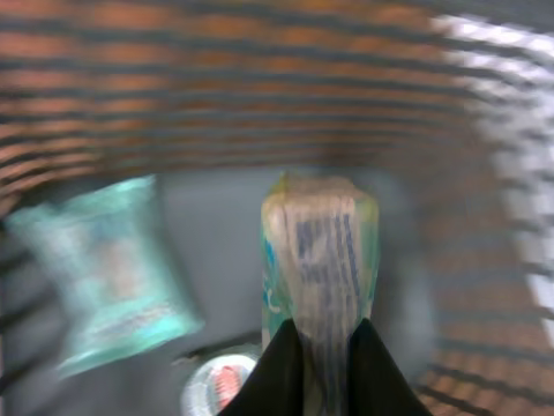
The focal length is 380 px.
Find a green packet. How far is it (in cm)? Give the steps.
Position in the image: (91, 236)
Opposite edges: (79, 196), (132, 354)
Span in pixels = sqrt((132 - 79)^2 + (354 - 196)^2) = 167 px
Actual span ≈ 11.7 cm
Distance from the camera = focal length * actual span / span in pixels = 380 * 11.7 / 167 = 26.6 cm
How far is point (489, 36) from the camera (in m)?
0.215
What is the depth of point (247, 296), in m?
0.324
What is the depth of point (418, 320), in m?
0.392
